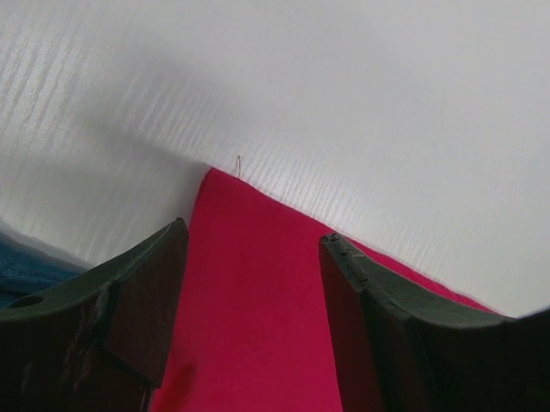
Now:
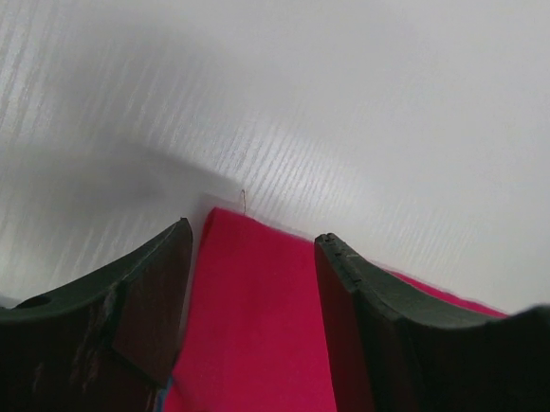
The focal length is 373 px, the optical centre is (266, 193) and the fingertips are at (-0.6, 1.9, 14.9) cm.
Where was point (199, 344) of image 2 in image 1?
[192, 298]
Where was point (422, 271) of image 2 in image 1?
[410, 257]
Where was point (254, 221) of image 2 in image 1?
[249, 185]
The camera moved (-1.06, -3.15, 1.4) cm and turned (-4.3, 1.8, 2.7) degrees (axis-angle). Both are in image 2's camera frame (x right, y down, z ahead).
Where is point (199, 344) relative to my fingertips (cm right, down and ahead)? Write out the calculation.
Match in image 1: (192, 298)
Lens distortion: small
Without the rotation = (192, 298) rotated by (4.3, -1.8, -2.7) degrees = (186, 273)
Parallax in y = 273 - 344 = -71 px
Pixels from centre = 273 - 193 = 80 px
Depth = (focal length × move down - pixels from centre × move ahead) / parallax = (373 × (-3.15) - 80 × 1.4) / (-71) = (-1174.95 - 112) / (-71) = -1286.95 / (-71) = 18.1 cm
Right of the camera = (x - centre x) × depth / focal length = (199 - 266) × 18.1 / 373 = -3.3 cm
Down from the camera = (y - centre y) × depth / focal length = (344 - 193) × 18.1 / 373 = 7.3 cm
From the fingertips = (right, down, depth) - fingertips = (-3.3, 7.3, 18.1) - (-0.6, 1.9, 14.9) = (-2.7, 5.4, 3.2) cm
Is that point where the fingertips would close? no
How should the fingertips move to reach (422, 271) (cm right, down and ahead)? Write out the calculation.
Match in image 1: (410, 257)
Lens distortion: small
Without the rotation = (410, 257) rotated by (4.3, -1.8, -2.7) degrees = (398, 222)
Parallax in y = 222 - 271 = -49 px
Pixels from centre = 222 - 193 = 29 px
Depth = (focal length × move down - pixels from centre × move ahead) / parallax = (373 × (-3.15) - 29 × 1.4) / (-49) = (-1174.95 - 40.6) / (-49) = -1215.55 / (-49) = 24.8 cm
Right of the camera = (x - centre x) × depth / focal length = (422 - 266) × 24.8 / 373 = 10.4 cm
Down from the camera = (y - centre y) × depth / focal length = (271 - 193) × 24.8 / 373 = 5.2 cm
From the fingertips = (right, down, depth) - fingertips = (10.4, 5.2, 24.8) - (-0.6, 1.9, 14.9) = (11.0, 3.3, 9.9) cm
Is that point where the fingertips would close? no
